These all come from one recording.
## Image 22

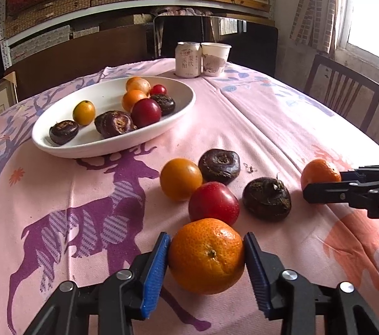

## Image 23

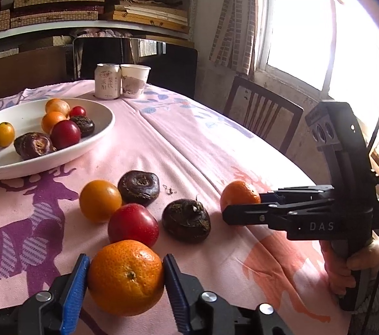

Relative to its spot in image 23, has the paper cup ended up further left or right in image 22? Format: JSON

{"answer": "right"}

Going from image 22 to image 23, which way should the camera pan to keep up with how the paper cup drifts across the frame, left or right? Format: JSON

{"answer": "left"}

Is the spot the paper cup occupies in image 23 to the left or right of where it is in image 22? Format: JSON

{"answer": "left"}

